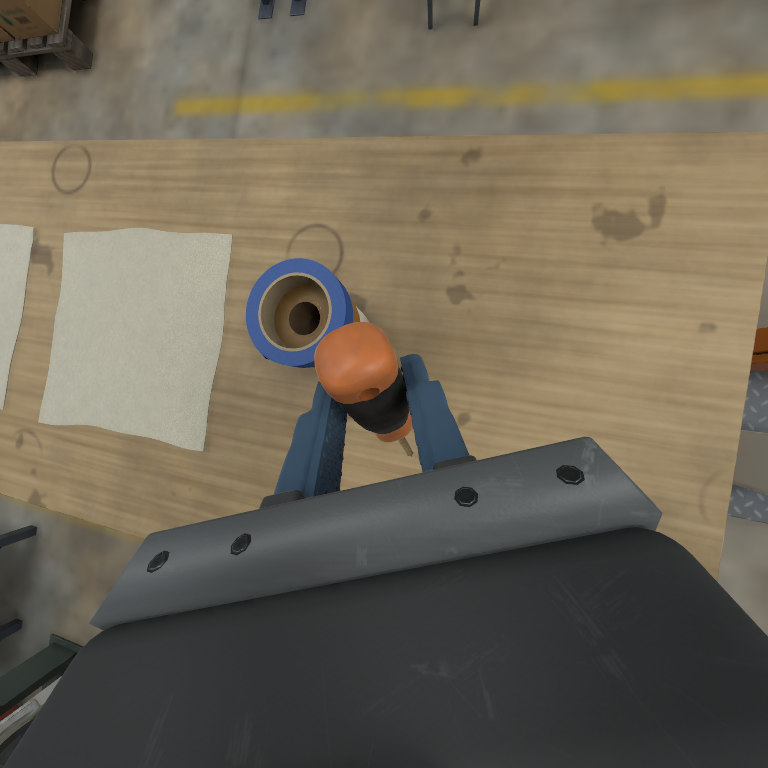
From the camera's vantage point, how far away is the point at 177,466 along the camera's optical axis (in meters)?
0.490

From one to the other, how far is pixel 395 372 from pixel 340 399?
2.4cm

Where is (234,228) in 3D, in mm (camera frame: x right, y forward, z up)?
(-248, 482, 258)

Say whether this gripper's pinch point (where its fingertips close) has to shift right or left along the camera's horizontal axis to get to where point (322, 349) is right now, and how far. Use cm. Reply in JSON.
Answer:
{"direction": "left", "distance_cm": 1.8}

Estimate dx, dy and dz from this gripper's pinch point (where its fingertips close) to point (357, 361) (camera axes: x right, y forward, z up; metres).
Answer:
(-0.004, -0.049, 0.007)

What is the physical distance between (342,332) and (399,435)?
0.091 metres

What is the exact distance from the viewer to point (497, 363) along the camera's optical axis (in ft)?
1.303

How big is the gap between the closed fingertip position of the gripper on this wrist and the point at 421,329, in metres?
0.281

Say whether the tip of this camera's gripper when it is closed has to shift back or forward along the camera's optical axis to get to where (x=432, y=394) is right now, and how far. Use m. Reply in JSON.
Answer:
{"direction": "back", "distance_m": 0.042}

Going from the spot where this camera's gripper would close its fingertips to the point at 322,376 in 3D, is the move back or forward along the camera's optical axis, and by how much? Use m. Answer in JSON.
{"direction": "back", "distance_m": 0.044}

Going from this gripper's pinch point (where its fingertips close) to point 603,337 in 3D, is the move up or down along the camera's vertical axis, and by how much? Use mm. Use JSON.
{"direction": "up", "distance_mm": 58}

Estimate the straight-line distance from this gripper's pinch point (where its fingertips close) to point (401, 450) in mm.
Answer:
283

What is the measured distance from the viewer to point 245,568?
6.0 centimetres

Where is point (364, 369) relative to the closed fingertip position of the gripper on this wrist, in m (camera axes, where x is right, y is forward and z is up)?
(-0.001, -0.050, 0.004)

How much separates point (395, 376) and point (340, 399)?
2.4 centimetres

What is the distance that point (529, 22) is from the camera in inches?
49.18

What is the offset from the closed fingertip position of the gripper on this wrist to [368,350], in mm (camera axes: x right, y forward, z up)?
(0, -48, 11)

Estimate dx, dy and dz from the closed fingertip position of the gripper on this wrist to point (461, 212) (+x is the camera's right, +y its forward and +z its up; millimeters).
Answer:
(116, 258, 241)

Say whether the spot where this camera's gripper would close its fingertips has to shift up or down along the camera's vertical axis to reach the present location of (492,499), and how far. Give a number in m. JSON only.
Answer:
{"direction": "down", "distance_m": 0.024}

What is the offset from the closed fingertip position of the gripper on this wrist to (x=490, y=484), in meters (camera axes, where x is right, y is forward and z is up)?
(0.028, -0.094, -0.022)
